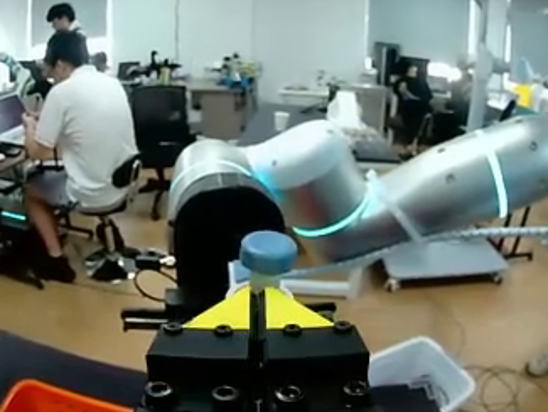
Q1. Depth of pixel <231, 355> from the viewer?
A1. 8.4 cm

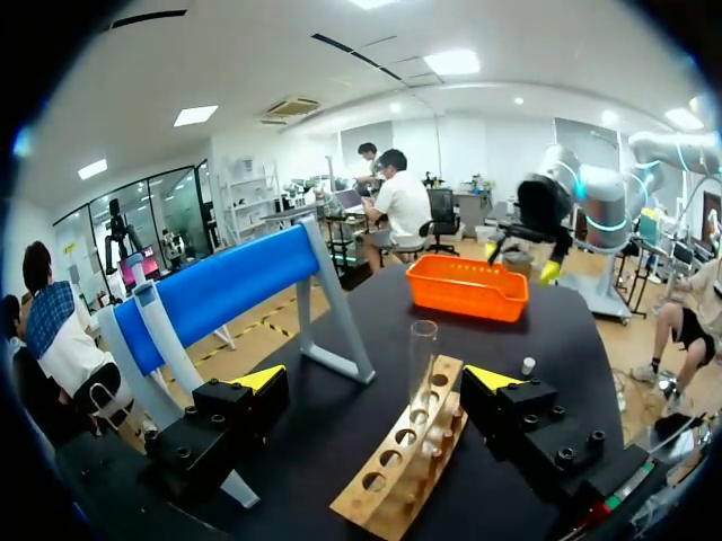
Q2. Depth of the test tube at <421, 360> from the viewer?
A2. 18.0 cm

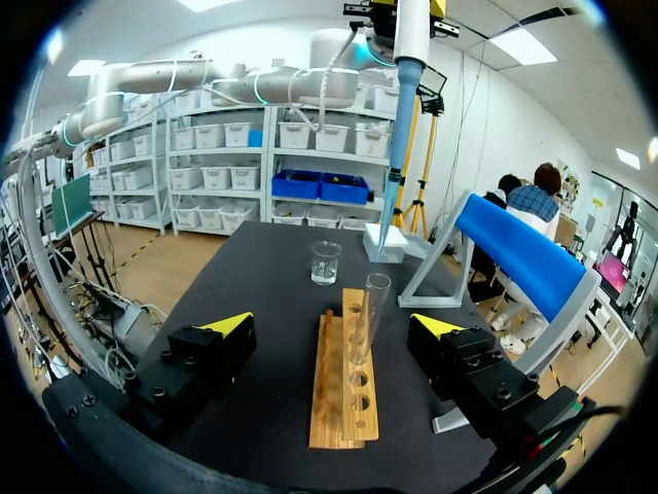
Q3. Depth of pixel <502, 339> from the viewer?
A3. 114.4 cm

